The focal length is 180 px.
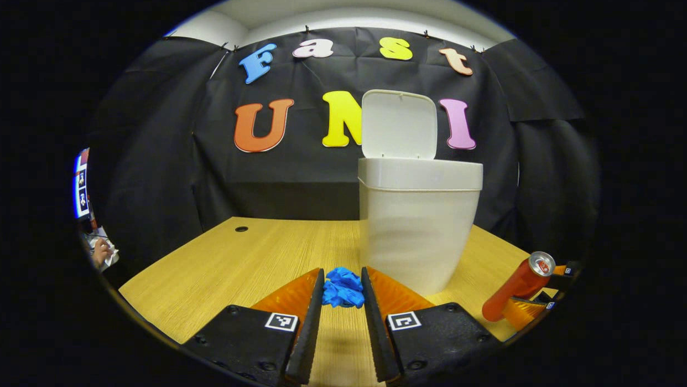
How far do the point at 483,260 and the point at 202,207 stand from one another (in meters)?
1.139

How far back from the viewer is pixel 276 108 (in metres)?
0.661

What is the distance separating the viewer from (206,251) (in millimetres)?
379

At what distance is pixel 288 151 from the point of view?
693 mm

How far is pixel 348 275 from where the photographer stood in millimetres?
127

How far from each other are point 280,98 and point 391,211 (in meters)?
0.762

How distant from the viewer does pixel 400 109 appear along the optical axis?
1.137ft

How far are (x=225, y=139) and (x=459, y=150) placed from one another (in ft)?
3.538

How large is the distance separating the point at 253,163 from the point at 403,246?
27.38 inches

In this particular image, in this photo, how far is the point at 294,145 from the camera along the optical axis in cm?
69.2

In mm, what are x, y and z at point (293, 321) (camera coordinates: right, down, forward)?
(-23, 68, 60)

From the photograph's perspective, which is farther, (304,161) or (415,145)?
(304,161)

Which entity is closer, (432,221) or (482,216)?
(432,221)

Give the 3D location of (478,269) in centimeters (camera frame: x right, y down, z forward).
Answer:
(34.0, 21.6, 30.6)

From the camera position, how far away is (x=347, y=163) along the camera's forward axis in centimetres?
69.9

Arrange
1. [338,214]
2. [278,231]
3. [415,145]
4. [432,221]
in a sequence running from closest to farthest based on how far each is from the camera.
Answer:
[432,221] < [415,145] < [278,231] < [338,214]

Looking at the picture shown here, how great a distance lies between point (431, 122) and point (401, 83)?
1.610 feet

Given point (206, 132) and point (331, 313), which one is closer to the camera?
point (331, 313)

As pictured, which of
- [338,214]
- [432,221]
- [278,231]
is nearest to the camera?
[432,221]

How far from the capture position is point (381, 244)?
231 millimetres

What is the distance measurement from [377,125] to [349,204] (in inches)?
16.44

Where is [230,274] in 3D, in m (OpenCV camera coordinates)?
(-0.263, 0.213, 0.307)

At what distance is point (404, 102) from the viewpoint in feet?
1.117
